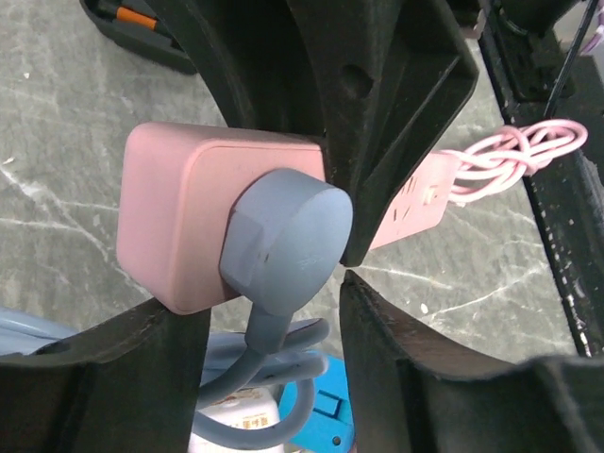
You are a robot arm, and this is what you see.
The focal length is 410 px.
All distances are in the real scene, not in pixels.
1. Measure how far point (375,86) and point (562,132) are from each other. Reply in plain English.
roughly 0.366 m
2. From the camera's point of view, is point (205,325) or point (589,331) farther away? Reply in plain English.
Point (589,331), by depth.
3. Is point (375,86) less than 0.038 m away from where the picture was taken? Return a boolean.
false
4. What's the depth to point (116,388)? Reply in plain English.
It's about 0.068 m away.
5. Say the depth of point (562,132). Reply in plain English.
It's 0.378 m away.
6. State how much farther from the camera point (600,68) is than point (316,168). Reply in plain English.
Approximately 0.332 m.
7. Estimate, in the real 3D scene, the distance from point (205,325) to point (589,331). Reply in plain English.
Close to 0.378 m.
